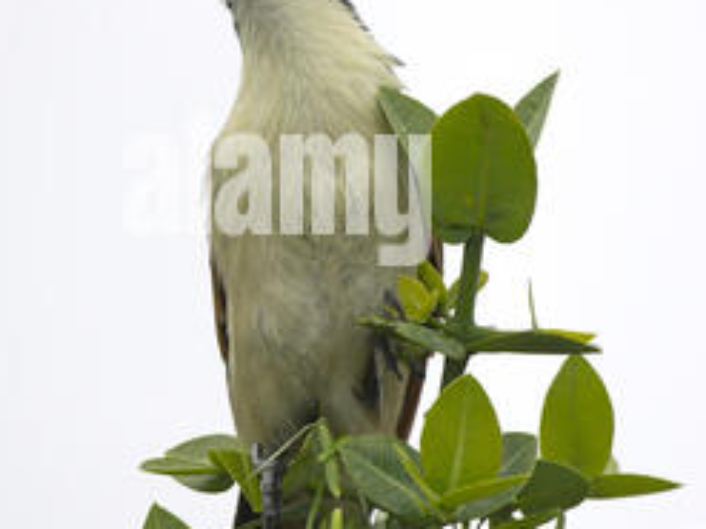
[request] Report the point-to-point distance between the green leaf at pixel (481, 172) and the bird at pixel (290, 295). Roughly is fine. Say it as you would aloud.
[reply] Eight inches.
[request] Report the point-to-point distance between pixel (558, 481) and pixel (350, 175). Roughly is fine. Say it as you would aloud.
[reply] Nine inches.
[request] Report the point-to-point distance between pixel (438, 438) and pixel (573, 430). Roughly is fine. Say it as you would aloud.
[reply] Two inches.
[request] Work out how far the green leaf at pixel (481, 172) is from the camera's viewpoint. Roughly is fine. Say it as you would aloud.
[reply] Thirty-two inches.
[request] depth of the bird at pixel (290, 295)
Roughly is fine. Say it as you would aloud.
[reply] Thirty-nine inches.
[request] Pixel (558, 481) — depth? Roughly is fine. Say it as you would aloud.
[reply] Thirty-one inches.
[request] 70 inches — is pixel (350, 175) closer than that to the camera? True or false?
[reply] True.
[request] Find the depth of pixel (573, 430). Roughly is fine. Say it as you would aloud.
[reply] Thirty-two inches.
